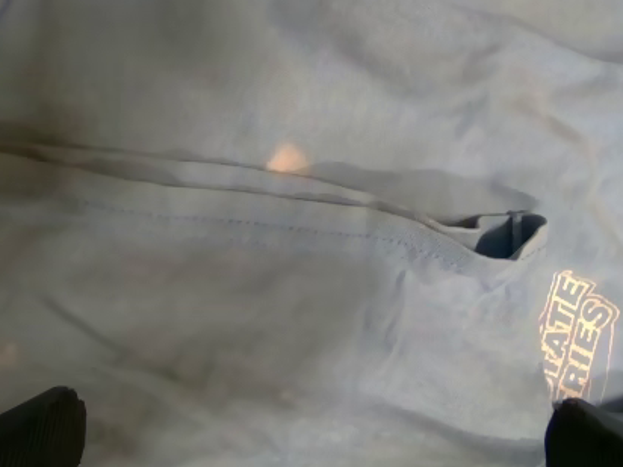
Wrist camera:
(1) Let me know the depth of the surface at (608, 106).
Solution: 0.177 meters.
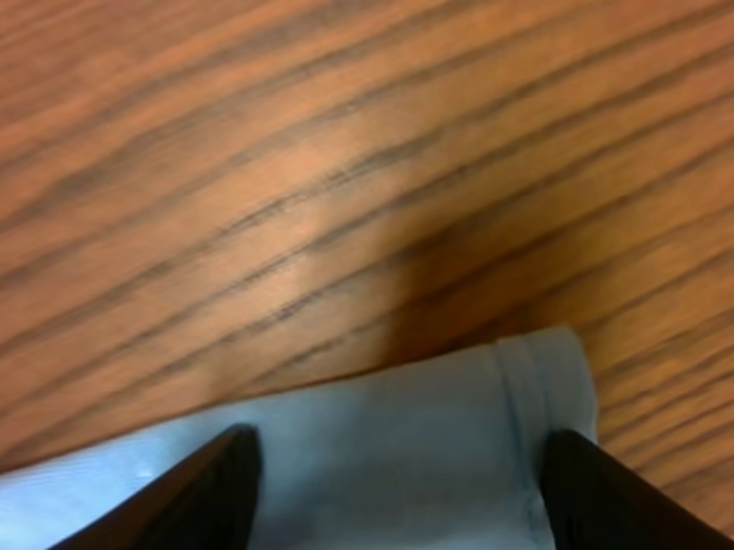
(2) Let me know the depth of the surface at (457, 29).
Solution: 0.096 meters.
